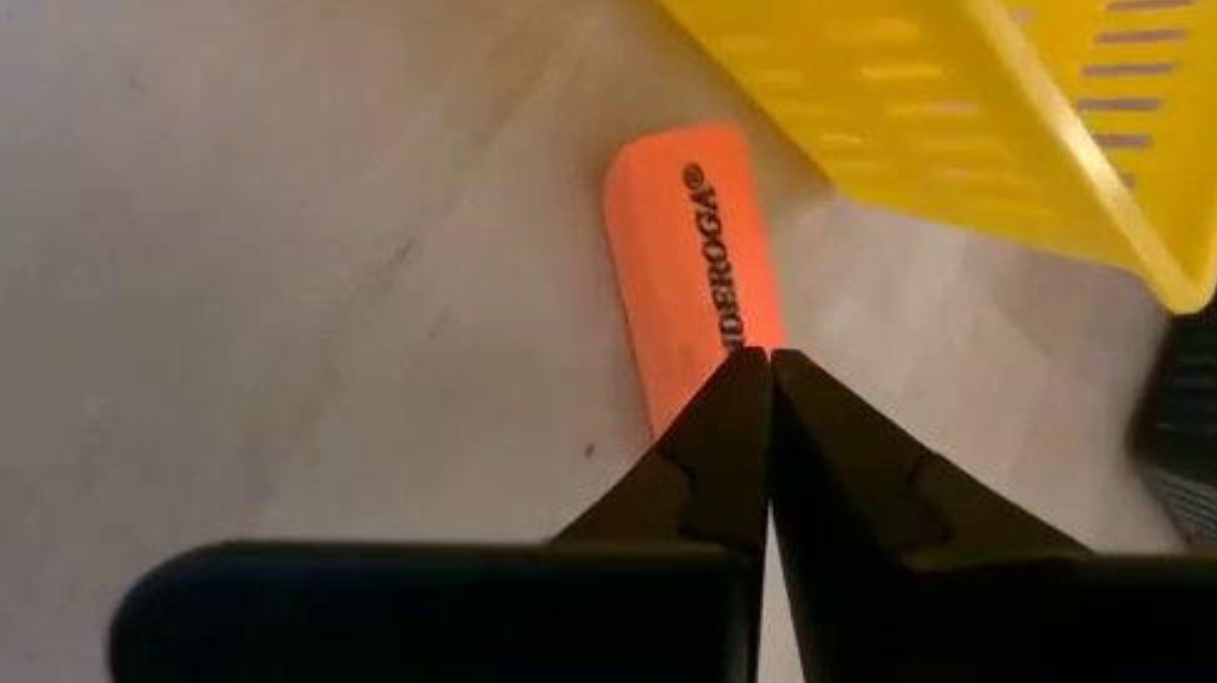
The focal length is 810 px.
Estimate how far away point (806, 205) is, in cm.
14.3
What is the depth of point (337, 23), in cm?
9.6
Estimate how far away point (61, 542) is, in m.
0.081
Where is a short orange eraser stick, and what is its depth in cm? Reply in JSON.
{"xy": [687, 230], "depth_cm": 11.4}
